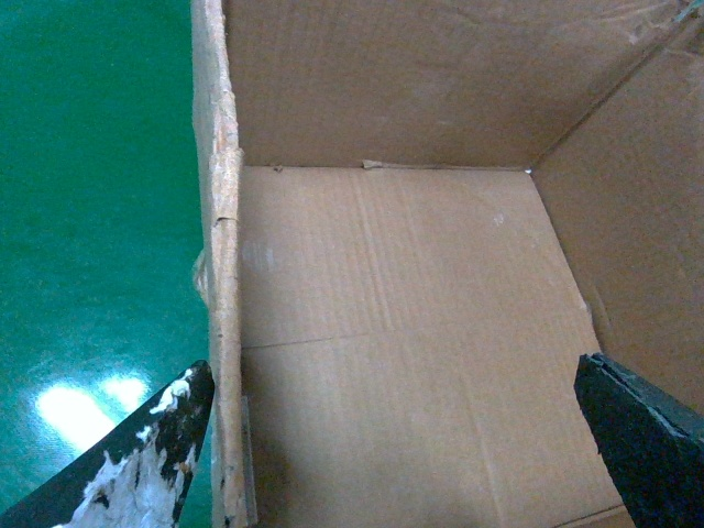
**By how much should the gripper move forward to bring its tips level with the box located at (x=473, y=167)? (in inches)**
About 13 inches.

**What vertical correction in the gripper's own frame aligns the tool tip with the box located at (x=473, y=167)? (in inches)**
Down 2 inches.

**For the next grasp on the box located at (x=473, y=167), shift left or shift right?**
Right.

